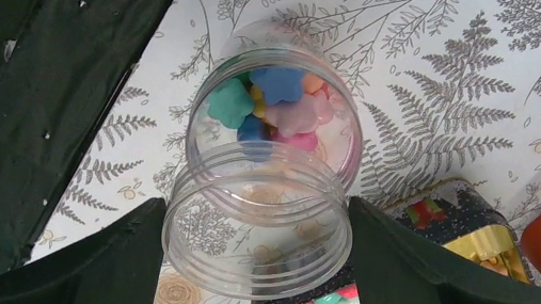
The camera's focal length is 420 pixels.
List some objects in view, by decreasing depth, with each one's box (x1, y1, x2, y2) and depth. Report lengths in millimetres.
colorful star candy: [302, 74, 325, 94], 188 mm
colorful star candy: [250, 67, 305, 106], 185 mm

